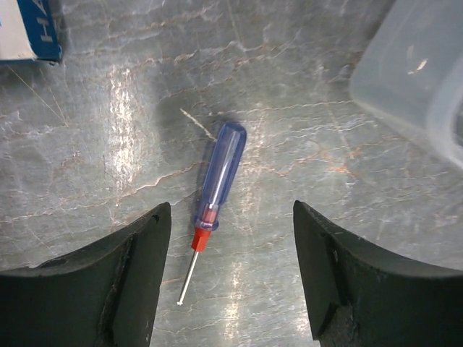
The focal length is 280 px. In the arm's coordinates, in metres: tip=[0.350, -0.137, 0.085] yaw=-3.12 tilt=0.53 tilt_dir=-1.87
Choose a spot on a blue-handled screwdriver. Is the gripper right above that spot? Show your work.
Blue-handled screwdriver: pixel (221, 173)
Spot straight below the gripper: (217, 172)
Gap right in the image ≈ 0.003 m
Gap up in the image ≈ -0.001 m
Image right, in the arm's axes = (cos(yaw), sin(yaw)) = (cos(-3.12), sin(-3.12)) = (-1.000, -0.022)
Image up, in the arm's axes = (-sin(yaw), cos(yaw)) = (0.022, -1.000)
Move = gap right × image right + gap up × image up = 0.003 × (-1.000, -0.022) + (-0.001) × (0.022, -1.000) = (-0.003, 0.001) m
New position = tip + move = (0.350, -0.137) + (-0.003, 0.001) = (0.347, -0.136) m
Distance to move = √((-0.003)² + 0.001²) = 0.003 m
Lined up (within 0.02 m)? 0.003 < 0.02, so yes
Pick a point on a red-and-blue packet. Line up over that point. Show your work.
Red-and-blue packet: pixel (29, 29)
Spot straight below the gripper: (217, 172)
Gap right in the image ≈ -0.093 m
Gap up in the image ≈ 0.089 m
Image right, in the arm's axes = (cos(yaw), sin(yaw)) = (cos(-3.12), sin(-3.12)) = (-1.000, -0.022)
Image up, in the arm's axes = (-sin(yaw), cos(yaw)) = (0.022, -1.000)
Move = gap right × image right + gap up × image up = -0.093 × (-1.000, -0.022) + 0.089 × (0.022, -1.000) = (0.095, -0.087) m
New position = tip + move = (0.350, -0.137) + (0.095, -0.087) = (0.445, -0.224) m
Distance to move = √(0.095² + (-0.087)²) = 0.129 m
Already lined up (within 0.02 m)? 0.129 ≥ 0.02, so no
